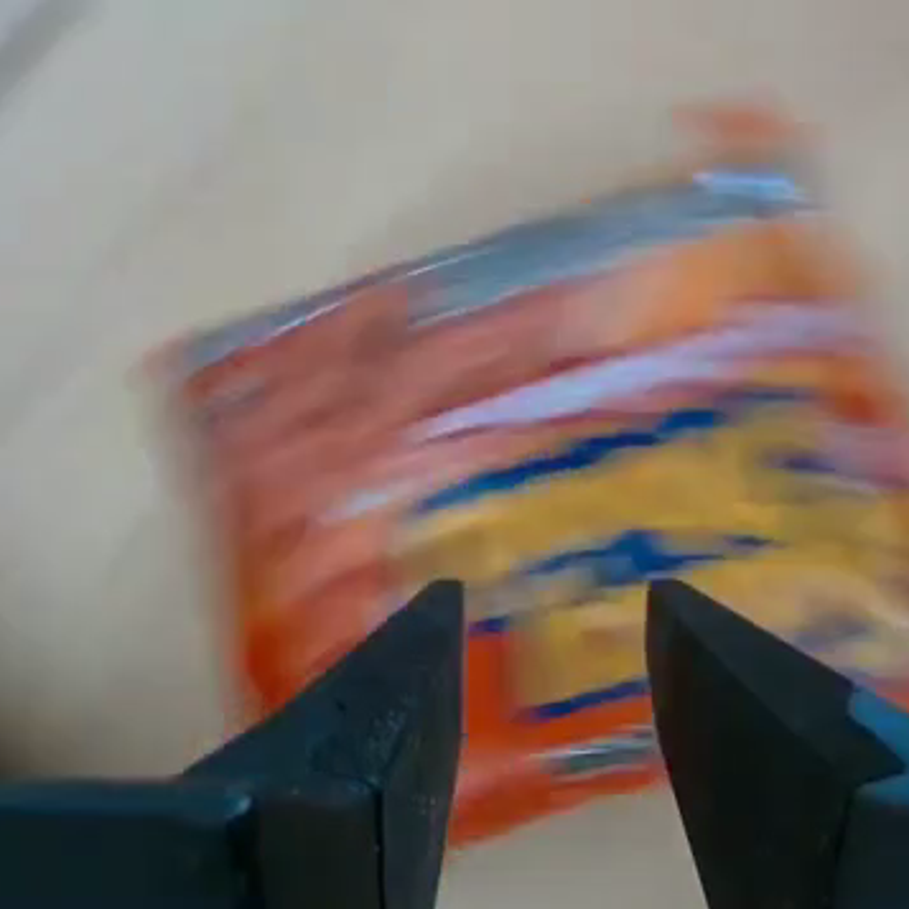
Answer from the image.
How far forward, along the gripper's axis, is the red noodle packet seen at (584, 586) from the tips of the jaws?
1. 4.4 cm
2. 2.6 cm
2. 2.6 cm
